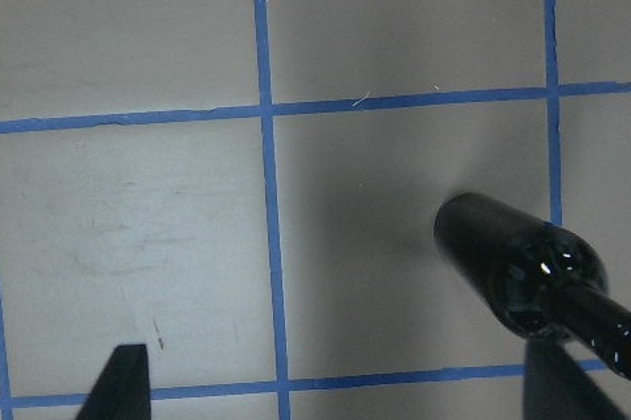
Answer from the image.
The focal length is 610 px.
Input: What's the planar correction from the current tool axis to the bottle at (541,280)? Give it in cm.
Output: Go 13.3 centimeters to the right and 4.4 centimeters down.
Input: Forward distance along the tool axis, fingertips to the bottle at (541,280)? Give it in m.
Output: Looks like 0.182 meters.
